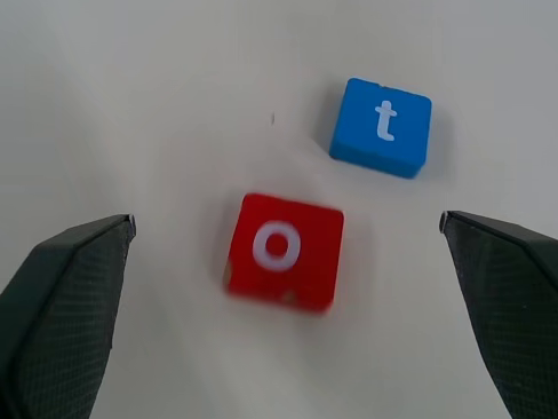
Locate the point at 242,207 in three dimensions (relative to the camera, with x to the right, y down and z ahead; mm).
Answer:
(-11, -1, 140)

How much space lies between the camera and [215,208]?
0.474 feet

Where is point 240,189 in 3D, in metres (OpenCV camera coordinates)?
(-0.013, -0.007, 0.148)

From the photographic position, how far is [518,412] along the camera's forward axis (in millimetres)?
77

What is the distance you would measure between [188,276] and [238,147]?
49 mm

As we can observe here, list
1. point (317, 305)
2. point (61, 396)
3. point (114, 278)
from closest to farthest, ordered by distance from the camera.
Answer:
point (61, 396)
point (114, 278)
point (317, 305)

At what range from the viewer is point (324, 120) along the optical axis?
16.4 cm

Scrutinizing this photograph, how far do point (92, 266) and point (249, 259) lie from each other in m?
0.059

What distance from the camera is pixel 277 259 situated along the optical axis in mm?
133

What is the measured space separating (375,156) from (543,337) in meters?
0.091

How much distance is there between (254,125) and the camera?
0.161m

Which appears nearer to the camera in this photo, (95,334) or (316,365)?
(95,334)

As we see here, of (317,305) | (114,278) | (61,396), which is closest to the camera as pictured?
(61,396)

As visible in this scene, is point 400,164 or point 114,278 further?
point 400,164

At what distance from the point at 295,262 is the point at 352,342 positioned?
2.7cm

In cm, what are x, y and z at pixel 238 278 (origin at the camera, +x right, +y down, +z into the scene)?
(-1.2, 2.0, 13.0)

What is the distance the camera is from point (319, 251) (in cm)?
13.5

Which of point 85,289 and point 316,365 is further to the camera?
point 316,365

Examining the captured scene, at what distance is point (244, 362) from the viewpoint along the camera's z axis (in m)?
0.123

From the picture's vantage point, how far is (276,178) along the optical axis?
0.151 metres

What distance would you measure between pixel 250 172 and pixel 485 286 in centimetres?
8.5

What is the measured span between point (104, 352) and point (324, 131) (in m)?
0.106

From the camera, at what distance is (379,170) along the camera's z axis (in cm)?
15.6
